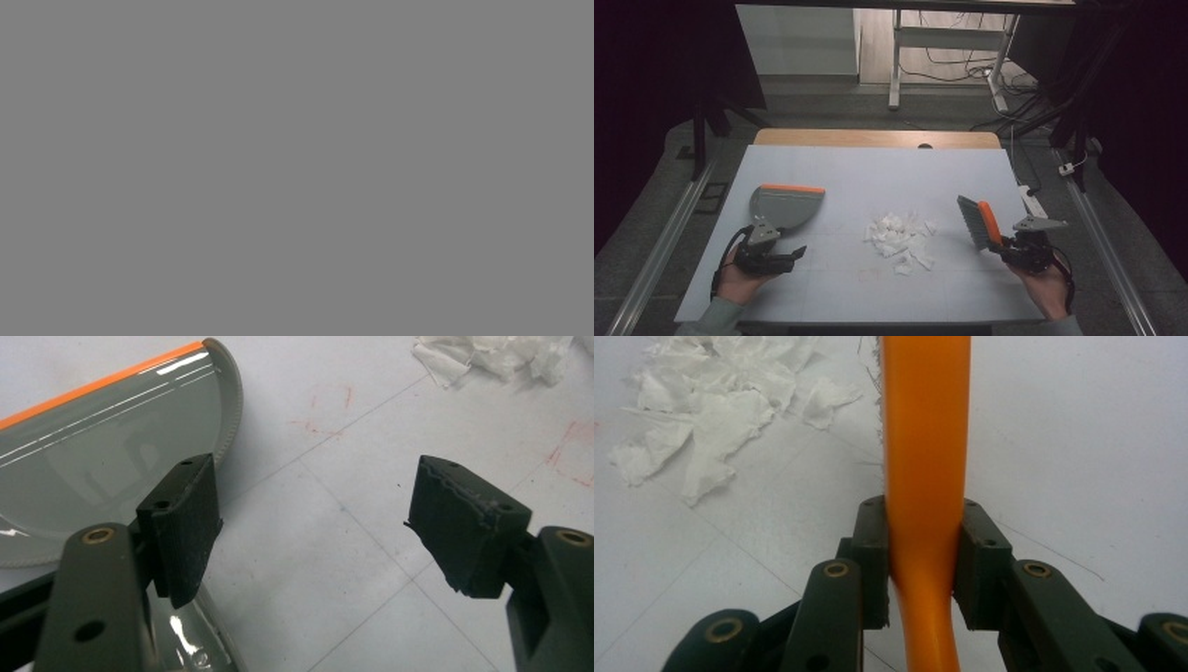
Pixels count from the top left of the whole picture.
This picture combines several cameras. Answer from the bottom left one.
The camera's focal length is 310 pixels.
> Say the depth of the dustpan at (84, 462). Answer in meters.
It's about 0.19 meters away.
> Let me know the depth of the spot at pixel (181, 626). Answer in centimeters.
13 centimeters.
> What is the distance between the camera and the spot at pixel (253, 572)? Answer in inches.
6 inches from the camera.
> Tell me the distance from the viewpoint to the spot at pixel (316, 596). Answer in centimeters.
Roughly 15 centimeters.
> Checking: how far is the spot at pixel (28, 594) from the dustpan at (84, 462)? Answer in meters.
They're about 0.15 meters apart.
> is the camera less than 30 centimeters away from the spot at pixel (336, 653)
Yes.
